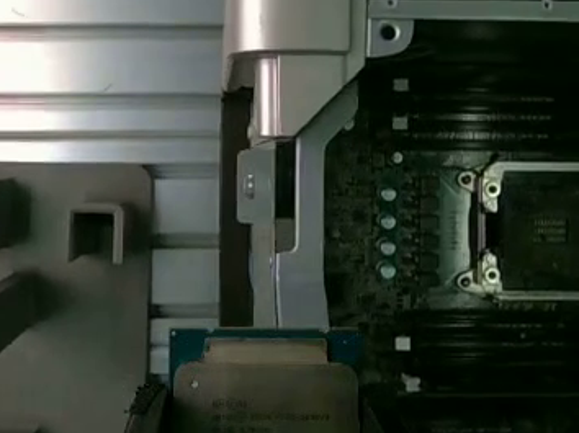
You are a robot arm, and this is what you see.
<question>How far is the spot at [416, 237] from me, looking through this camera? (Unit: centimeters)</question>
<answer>~36 centimeters</answer>
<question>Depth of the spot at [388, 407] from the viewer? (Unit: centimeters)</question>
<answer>~15 centimeters</answer>
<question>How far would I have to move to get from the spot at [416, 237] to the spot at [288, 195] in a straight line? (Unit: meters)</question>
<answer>~0.16 meters</answer>
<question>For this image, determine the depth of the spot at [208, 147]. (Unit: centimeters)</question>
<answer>~37 centimeters</answer>
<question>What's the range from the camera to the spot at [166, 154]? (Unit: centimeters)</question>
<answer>~36 centimeters</answer>
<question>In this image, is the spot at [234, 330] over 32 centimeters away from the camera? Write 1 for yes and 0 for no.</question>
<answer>0</answer>
